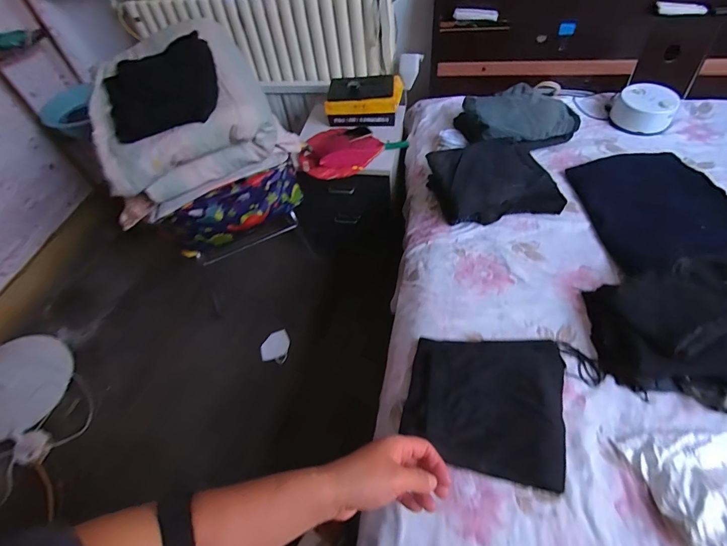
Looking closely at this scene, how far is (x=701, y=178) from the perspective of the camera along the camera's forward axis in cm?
117.0

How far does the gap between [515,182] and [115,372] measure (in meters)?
1.752

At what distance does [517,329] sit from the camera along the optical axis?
0.955 meters

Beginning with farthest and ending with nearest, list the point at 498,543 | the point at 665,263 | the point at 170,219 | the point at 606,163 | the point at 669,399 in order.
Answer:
the point at 606,163 → the point at 170,219 → the point at 665,263 → the point at 669,399 → the point at 498,543

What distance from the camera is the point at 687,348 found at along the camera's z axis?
76.2 cm

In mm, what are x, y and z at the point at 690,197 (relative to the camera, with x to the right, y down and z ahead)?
(1053, -244, 1193)

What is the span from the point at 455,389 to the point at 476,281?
35.1 centimetres

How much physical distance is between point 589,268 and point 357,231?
912mm

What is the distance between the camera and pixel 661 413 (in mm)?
810

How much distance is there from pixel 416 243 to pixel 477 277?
0.781 ft

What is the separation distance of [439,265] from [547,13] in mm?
1132

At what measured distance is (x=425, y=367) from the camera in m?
0.887

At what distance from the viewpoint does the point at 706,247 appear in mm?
910

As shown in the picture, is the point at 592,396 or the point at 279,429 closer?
the point at 592,396

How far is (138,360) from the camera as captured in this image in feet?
5.371

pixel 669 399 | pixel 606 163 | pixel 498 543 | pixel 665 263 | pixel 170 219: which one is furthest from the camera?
pixel 606 163

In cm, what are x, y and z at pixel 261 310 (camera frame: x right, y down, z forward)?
(-46.1, 16.7, 167.5)

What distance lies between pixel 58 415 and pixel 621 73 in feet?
8.421

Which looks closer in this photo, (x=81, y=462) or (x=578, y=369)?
(x=578, y=369)

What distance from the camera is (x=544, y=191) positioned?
3.759 feet

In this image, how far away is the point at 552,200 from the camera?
1153 mm

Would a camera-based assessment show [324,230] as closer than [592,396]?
No

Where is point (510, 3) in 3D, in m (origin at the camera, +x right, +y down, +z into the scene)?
(0.575, -1.051, 1.446)
